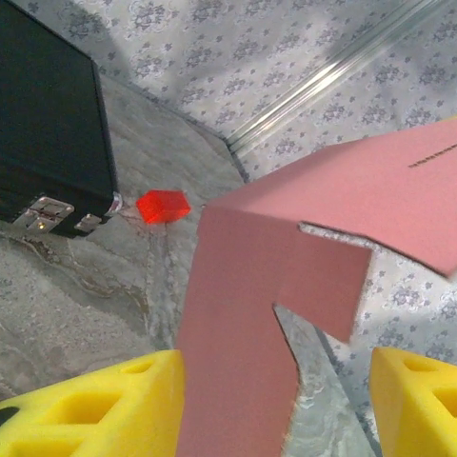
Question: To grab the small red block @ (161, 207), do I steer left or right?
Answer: Left, judging by the image.

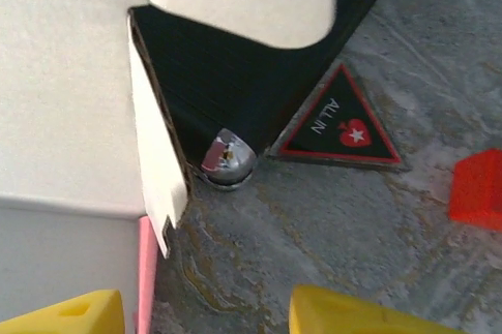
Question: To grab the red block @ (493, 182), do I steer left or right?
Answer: Right, judging by the image.

